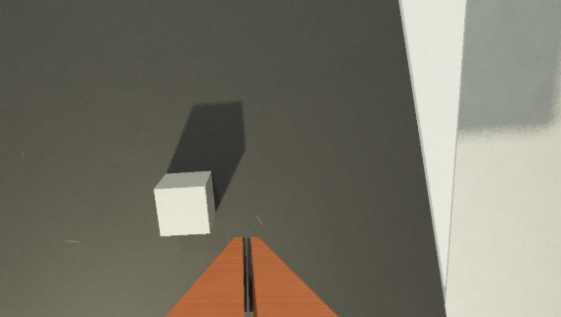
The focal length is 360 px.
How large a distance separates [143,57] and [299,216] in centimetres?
13.3

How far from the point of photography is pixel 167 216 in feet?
0.621

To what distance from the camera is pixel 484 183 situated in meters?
1.232

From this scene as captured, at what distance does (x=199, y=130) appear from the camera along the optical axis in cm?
20.7

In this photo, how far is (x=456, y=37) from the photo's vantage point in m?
0.208

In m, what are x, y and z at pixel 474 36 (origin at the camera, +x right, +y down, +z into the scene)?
(0.561, -0.356, 1.109)

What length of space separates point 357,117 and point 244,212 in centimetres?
8.9

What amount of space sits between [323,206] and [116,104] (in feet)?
0.456

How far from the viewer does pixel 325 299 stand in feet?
0.796

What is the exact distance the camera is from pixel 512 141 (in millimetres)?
1202

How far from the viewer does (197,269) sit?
230mm

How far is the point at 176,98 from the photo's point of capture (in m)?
0.201

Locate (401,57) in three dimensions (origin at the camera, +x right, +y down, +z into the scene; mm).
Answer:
(66, -56, 206)

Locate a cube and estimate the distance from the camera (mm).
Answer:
(185, 203), 188 mm

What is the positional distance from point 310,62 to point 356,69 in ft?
0.087
